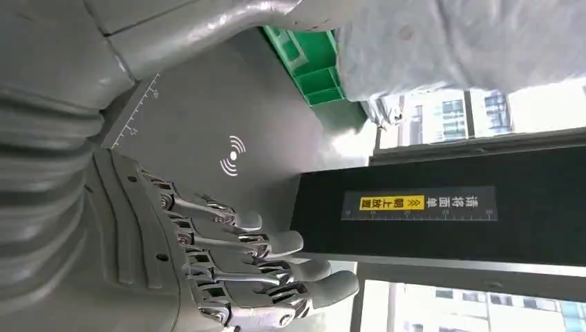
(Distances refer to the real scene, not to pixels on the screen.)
Work out how far pixel (390,170) is from pixel (387,213).
Answer:
It's about 7.0 centimeters.
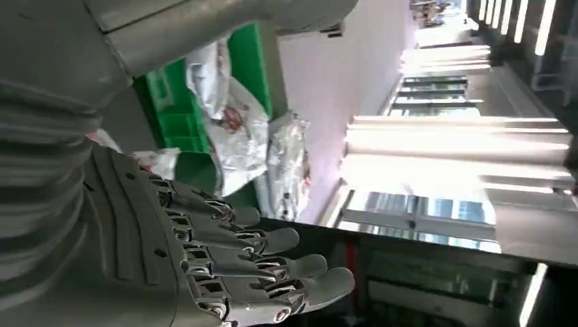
Work out how far pixel (206,123) is from pixel (272,151).
Answer:
It's about 26.6 centimeters.
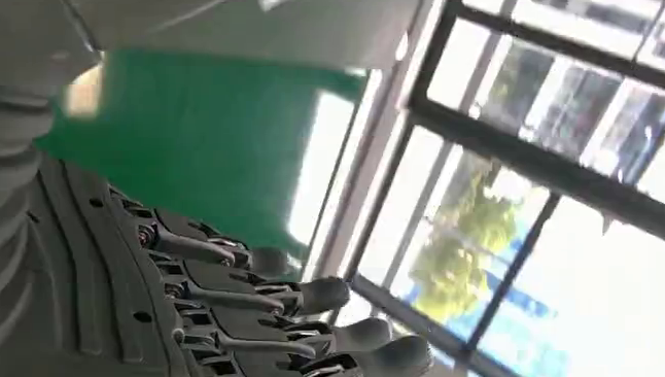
Work out how far pixel (69,117) is from pixel (235,5).
Answer:
It's about 19.3 centimeters.
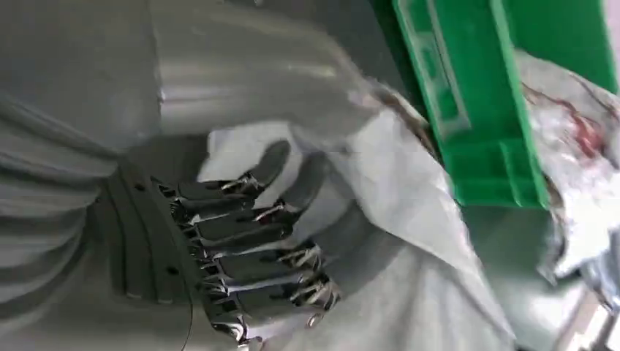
Work out how far pixel (194,156) is from pixel (344,35).
Answer:
It's about 16.5 centimeters.
